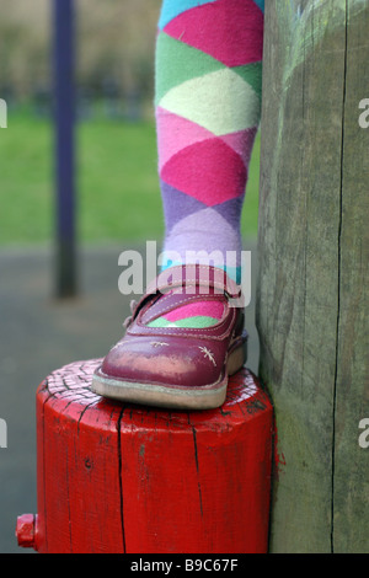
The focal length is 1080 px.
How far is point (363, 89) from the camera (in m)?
0.610
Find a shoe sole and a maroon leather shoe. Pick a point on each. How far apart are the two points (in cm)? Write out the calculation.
Shoe sole: at (172, 391), depth ≈ 62.7 cm
Maroon leather shoe: at (177, 347), depth ≈ 64.4 cm
Gap across the image ≈ 2.5 cm
Depth gap = 64.4 − 62.7 = 1.7 cm
Total distance = √(gap across the image² + depth gap²) = √(2.5² + 1.7²) = 3.0 cm
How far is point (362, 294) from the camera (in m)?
0.631
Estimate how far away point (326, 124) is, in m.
0.622
